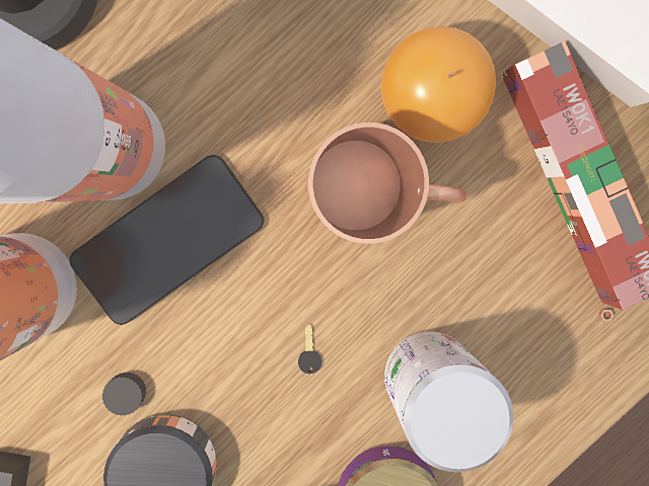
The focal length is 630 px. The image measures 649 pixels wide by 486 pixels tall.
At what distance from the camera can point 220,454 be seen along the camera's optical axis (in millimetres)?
527

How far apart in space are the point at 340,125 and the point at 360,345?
18.3 centimetres

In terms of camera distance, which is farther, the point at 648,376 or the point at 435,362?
the point at 648,376

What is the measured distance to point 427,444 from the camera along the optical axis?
41.9cm

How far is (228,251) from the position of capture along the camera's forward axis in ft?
1.665

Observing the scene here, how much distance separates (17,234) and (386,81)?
0.309 meters

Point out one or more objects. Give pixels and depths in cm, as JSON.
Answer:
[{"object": "can", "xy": [447, 402], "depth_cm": 41.7}, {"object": "mug", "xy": [372, 183], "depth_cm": 51.0}, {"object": "cap", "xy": [124, 394], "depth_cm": 50.6}, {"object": "box", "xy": [585, 177], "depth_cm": 48.2}]

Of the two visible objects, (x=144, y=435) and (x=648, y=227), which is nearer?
(x=144, y=435)

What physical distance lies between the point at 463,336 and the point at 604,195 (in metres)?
0.157

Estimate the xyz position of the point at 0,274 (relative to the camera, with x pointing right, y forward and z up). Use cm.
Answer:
(-20.5, 39.9, -2.0)

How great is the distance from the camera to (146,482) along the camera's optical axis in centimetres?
49.1

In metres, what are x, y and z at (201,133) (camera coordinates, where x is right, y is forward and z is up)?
(-0.099, 0.506, 0.089)

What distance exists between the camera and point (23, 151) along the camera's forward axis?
10.63 inches

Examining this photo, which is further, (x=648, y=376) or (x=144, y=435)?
(x=648, y=376)

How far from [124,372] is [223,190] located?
0.172 meters

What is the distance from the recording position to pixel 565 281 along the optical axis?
52.5 cm

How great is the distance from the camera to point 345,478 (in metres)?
0.512

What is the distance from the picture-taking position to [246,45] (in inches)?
19.77
